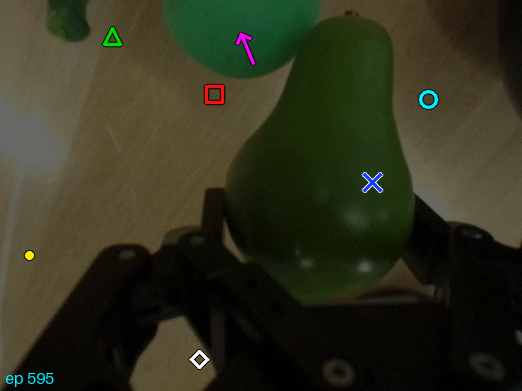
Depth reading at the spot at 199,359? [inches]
14.0 inches.

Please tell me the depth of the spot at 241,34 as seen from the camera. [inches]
5.4 inches.

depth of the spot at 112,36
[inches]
7.1 inches.

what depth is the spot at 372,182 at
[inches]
4.9 inches.

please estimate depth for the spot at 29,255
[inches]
9.5 inches.

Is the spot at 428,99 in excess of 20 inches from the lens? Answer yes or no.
No.

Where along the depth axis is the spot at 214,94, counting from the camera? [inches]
8.2 inches.

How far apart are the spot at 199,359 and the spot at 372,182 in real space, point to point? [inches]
11.5 inches.

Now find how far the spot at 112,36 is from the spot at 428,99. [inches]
7.0 inches.

